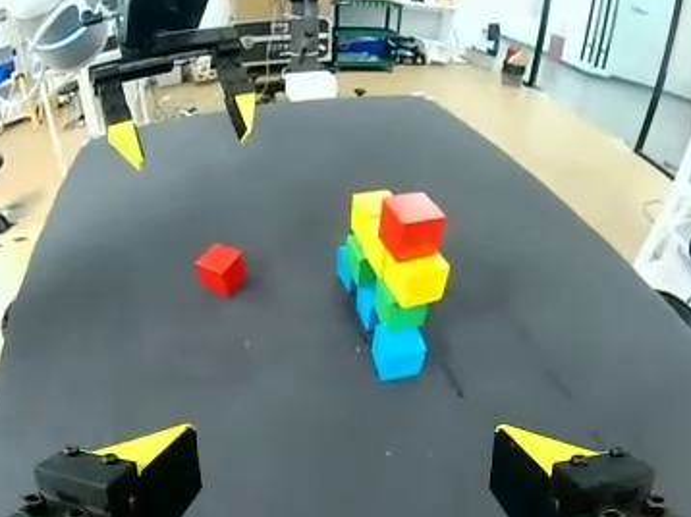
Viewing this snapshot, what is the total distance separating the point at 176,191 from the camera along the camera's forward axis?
475 millimetres

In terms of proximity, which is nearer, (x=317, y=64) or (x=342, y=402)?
(x=342, y=402)

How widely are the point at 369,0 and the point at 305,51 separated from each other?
1.666 meters

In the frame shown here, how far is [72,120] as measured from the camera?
286.8cm

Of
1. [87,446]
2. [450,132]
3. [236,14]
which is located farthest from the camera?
[236,14]

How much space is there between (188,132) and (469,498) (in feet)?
2.102

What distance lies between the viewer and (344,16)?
11.543 ft

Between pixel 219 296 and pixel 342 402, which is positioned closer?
pixel 342 402

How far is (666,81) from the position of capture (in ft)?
8.657

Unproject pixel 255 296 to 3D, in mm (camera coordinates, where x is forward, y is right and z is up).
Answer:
(346, -78, -32)

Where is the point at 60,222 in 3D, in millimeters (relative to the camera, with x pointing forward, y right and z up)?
(427, -362, 53)

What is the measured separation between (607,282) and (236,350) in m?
0.379

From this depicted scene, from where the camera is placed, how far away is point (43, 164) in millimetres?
2222

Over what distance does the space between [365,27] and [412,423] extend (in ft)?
13.662

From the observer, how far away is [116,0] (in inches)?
10.62

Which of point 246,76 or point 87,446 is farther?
point 246,76

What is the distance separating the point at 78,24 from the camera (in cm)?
30.1

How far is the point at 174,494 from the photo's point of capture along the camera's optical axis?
0.264 feet

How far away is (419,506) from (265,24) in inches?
140.15

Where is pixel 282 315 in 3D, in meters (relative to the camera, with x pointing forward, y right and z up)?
(0.331, -0.052, -0.046)

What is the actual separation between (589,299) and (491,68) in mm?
4794

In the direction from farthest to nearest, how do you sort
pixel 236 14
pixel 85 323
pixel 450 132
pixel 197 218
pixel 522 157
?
1. pixel 236 14
2. pixel 522 157
3. pixel 450 132
4. pixel 197 218
5. pixel 85 323

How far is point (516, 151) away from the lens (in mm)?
2498
